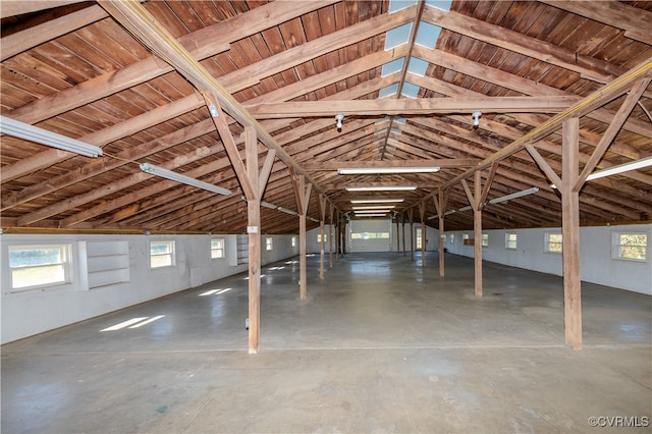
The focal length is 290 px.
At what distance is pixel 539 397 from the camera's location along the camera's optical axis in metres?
2.82

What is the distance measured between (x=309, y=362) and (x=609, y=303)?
280 inches

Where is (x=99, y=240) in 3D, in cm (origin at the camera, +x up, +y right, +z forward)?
(-52, -492, 634)

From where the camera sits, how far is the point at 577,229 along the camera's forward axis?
13.2 feet

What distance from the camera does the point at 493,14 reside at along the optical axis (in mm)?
3041

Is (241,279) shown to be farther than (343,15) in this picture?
Yes

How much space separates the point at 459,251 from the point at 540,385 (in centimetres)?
1892

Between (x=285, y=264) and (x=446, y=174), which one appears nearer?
(x=446, y=174)

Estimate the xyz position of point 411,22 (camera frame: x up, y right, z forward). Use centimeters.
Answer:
(218, 96, 329)

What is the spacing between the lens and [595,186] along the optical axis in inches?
263

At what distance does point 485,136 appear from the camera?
5.88m

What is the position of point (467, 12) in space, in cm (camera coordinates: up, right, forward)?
(216, 149, 309)

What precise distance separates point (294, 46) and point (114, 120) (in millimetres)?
2414

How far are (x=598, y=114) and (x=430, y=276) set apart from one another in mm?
7510

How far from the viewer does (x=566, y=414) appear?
258 cm

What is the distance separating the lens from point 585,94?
3.87 m

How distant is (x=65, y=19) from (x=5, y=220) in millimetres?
4246

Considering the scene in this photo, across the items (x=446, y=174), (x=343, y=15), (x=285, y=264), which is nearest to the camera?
(x=343, y=15)

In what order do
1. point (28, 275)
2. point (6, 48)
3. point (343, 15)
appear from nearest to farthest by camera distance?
point (6, 48) < point (343, 15) < point (28, 275)

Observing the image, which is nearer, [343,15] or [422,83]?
[343,15]

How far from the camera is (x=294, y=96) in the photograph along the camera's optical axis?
4016 millimetres

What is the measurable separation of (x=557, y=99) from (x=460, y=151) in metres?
2.98

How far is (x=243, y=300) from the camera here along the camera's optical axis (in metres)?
7.25
